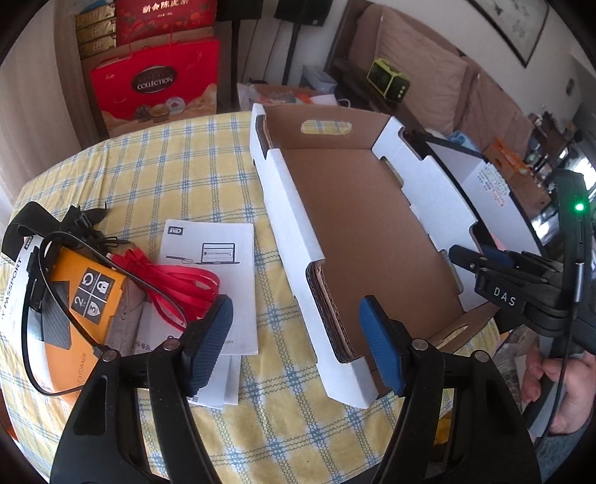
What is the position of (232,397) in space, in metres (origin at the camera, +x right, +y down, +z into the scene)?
(-0.041, 0.101, 0.119)

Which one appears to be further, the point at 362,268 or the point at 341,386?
the point at 362,268

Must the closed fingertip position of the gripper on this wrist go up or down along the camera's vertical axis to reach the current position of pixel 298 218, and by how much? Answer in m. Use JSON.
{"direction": "up", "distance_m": 0.047}

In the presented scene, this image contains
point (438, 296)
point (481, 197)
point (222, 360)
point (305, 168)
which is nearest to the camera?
point (222, 360)

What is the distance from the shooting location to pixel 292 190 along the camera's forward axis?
0.459 feet

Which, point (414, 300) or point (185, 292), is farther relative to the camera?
point (414, 300)

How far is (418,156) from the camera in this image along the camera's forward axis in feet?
0.753

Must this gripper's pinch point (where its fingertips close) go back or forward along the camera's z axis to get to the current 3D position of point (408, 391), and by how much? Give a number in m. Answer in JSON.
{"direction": "back", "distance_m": 0.075}

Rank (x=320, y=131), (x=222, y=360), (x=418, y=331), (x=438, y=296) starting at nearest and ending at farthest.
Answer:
(x=222, y=360), (x=418, y=331), (x=438, y=296), (x=320, y=131)

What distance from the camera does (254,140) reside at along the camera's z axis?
195 mm

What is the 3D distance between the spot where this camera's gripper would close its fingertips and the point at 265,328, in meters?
0.039

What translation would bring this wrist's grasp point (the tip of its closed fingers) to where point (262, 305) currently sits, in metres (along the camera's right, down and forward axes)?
(-0.024, 0.012, 0.029)

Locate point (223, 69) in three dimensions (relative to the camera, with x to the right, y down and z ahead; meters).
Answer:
(-0.273, -0.639, 0.658)

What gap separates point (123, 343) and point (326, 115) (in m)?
0.281

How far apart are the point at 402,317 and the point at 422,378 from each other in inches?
5.15

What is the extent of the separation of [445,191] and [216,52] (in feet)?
1.794

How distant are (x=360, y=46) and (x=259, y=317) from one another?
40.32 inches

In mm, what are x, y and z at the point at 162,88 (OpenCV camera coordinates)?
(-325, -370, 399)

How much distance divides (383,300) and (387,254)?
4.7cm

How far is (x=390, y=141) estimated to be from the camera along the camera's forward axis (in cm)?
25.7

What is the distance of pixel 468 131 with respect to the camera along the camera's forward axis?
0.905 meters

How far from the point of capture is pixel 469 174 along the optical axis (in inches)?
17.20

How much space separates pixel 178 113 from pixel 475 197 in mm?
790

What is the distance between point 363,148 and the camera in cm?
28.7

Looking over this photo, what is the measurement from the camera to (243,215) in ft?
0.647

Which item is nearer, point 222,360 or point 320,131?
point 222,360

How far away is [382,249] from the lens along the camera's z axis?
0.674 feet
